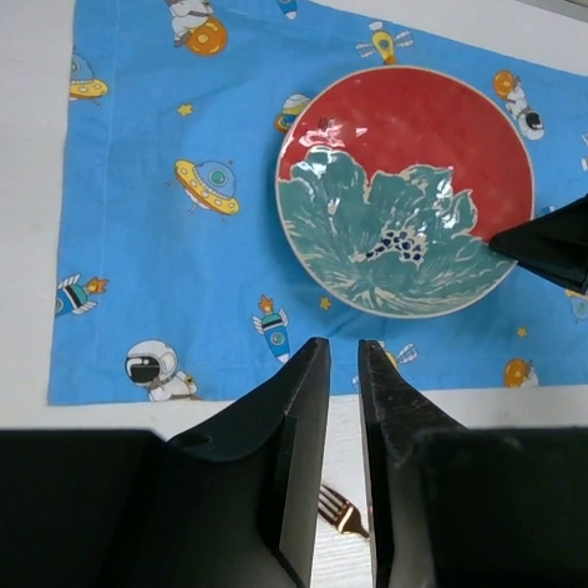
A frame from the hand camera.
Estimate the glazed plate at <401, 170>'s real width, not how big it looks in the image. (Unit: centimetres)
21.5
what depth is the cloth at <186, 300> at
(Unit: centimetres)
37.9
